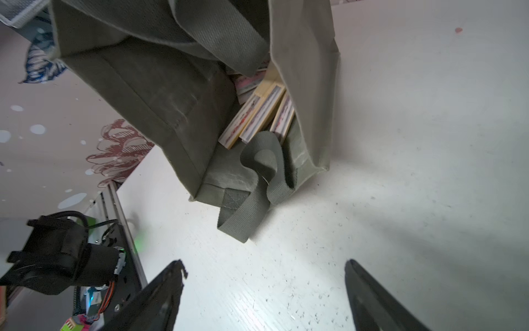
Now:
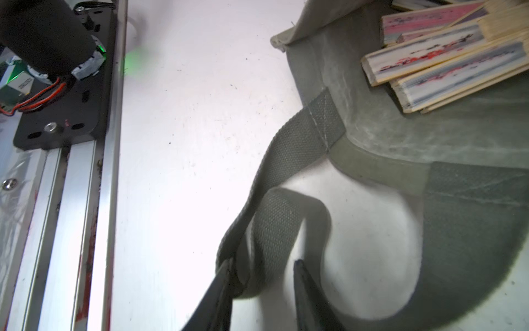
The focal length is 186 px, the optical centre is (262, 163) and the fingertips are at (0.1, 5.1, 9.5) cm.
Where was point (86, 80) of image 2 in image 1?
[122, 271]
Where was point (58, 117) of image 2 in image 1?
[118, 300]
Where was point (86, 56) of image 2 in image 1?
[117, 259]
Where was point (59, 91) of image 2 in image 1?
[113, 288]
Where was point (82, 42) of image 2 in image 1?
[111, 254]
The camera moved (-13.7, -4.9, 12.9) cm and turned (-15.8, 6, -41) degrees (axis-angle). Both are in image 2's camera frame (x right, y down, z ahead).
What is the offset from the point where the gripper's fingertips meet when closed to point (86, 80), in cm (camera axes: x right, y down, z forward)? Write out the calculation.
In image 1: (122, 271)
Lens distortion: small, but non-square pixels can throw off triangulation
Estimated depth: about 19.6 cm
Right of the camera: about -18.7 cm
Down from the camera: about -8.2 cm
From the fingertips = (right, down, depth) - fingertips = (-18.7, -8.2, 19.6) - (0.1, 5.1, 9.5) = (-18.8, -13.3, 10.1) cm
Between the fingers? no
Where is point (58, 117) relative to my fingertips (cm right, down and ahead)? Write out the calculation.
In image 1: (118, 300)
Lens distortion: small
With the camera's turn undone = (118, 300) rotated by (15.8, -6, 41) degrees = (57, 116)
Disparity in x = 57 - 58 = -1 px, too small to triangulate
Estimated depth: about 17.5 cm
Right of the camera: about -19.3 cm
Down from the camera: about -4.1 cm
From the fingertips = (right, down, depth) - fingertips = (-19.3, -4.1, 17.5) - (0.1, 5.1, 9.5) = (-19.4, -9.2, 8.0) cm
Between the fingers? no
